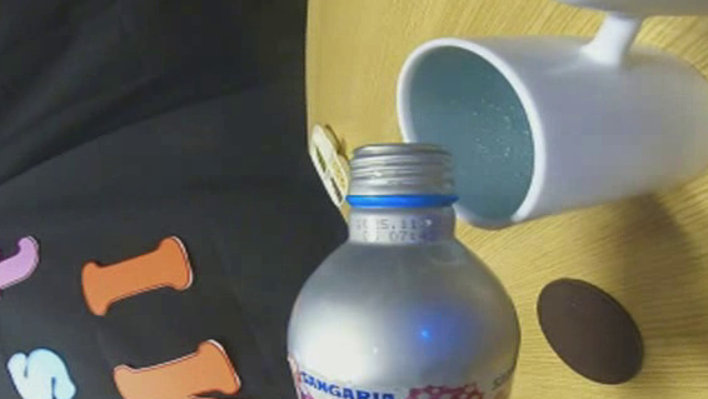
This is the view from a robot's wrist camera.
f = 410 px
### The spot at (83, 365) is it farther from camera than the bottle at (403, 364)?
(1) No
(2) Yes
(2) Yes

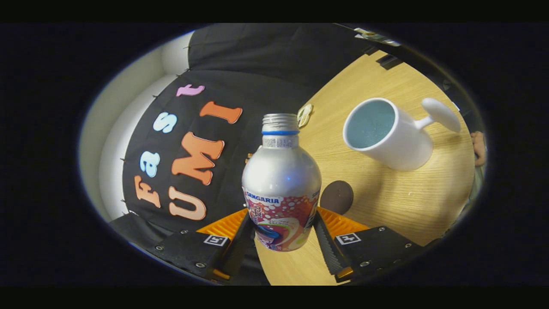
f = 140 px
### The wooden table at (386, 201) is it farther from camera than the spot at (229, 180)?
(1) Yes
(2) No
(2) No

